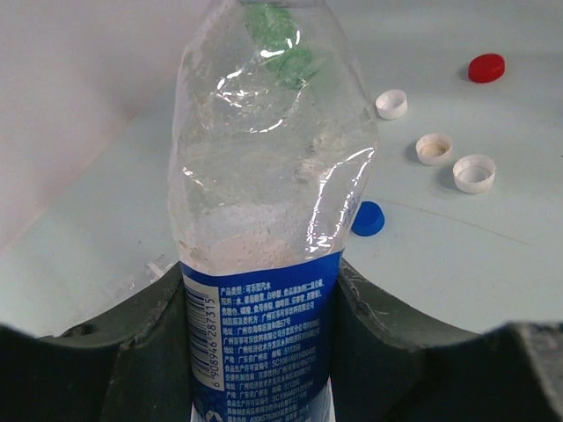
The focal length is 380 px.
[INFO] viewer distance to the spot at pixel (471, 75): 0.38 meters
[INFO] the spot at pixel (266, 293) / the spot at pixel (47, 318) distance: 0.44 meters
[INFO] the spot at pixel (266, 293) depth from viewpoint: 0.10 meters
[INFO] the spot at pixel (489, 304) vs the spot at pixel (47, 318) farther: the spot at pixel (47, 318)
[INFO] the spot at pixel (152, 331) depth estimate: 0.07 meters
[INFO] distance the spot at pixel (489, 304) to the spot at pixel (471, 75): 0.24 meters
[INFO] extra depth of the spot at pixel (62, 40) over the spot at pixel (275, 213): 0.46 meters
